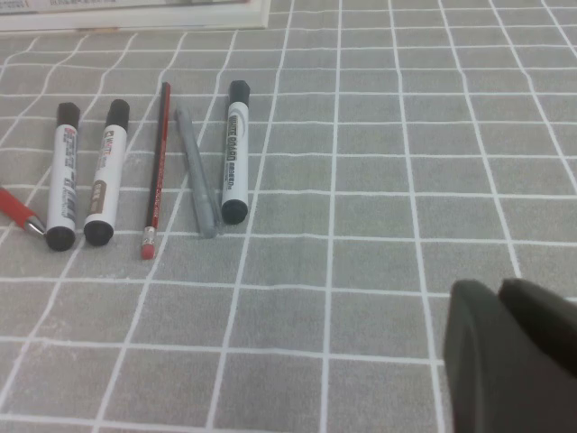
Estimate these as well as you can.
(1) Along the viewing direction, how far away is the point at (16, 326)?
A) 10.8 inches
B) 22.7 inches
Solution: A
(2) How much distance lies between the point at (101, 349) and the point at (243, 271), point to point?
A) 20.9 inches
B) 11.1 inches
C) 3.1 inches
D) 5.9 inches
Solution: C
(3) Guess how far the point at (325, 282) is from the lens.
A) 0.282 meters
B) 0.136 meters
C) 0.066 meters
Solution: A
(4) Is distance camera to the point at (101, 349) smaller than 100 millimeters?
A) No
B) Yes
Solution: A
